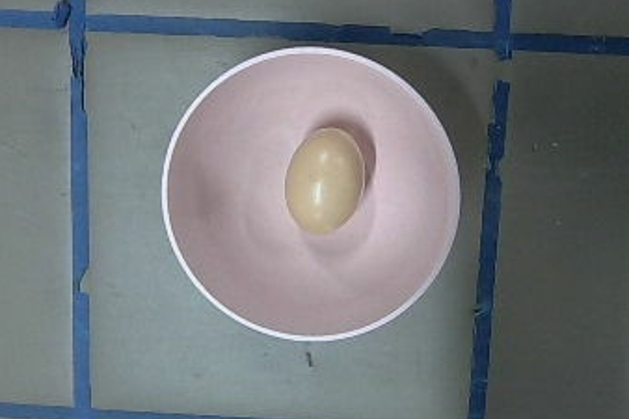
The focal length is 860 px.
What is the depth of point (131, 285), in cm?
51.2
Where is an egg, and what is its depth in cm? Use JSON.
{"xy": [324, 175], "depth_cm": 46.0}
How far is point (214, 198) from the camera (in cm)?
47.6
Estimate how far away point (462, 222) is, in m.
0.50
